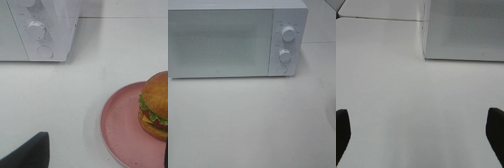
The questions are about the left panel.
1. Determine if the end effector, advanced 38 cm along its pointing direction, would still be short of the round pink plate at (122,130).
no
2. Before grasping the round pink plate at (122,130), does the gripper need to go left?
no
